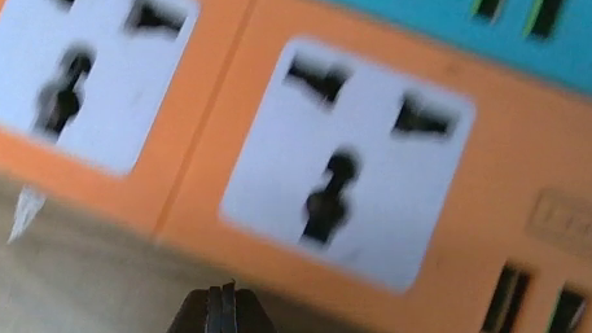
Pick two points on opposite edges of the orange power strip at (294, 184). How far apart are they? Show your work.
Real size ≈ 4.8 cm
Edge pixels: (254, 280), (367, 18)
Apparent size = √((367 − 254)² + (280 − 18)²) = 285 px
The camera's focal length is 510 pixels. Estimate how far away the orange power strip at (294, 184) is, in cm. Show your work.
Distance from the camera = focal length × real size ÷ apparent size = 510 × 4.8 ÷ 285 = 8.6 cm
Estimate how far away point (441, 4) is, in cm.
8.6
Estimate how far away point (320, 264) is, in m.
0.082
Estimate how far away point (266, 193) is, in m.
0.084
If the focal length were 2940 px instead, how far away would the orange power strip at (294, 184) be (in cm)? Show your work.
Distance from the camera = focal length × real size ÷ apparent size = 2940 × 4.8 ÷ 285 = 49.5 cm
